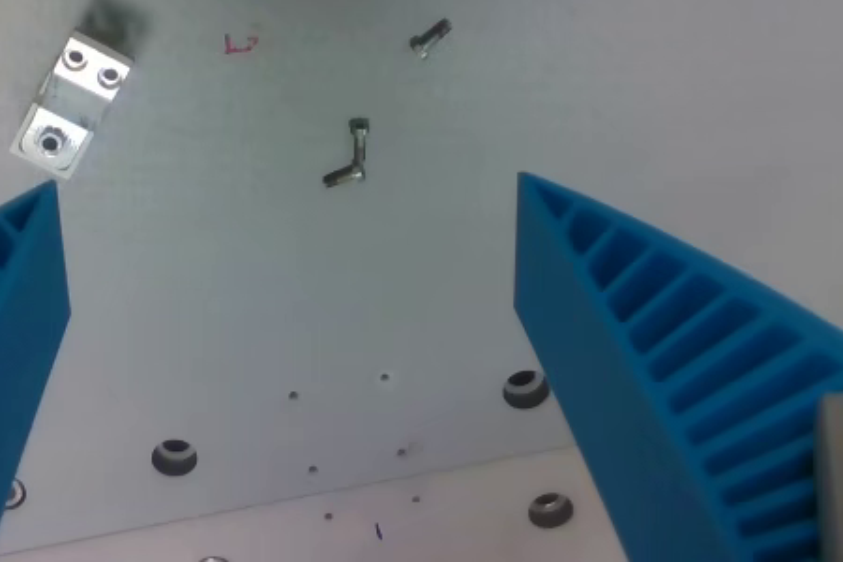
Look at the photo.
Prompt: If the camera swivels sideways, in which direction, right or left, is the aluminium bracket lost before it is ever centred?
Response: Right

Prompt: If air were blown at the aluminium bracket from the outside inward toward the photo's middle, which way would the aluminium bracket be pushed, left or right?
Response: Right

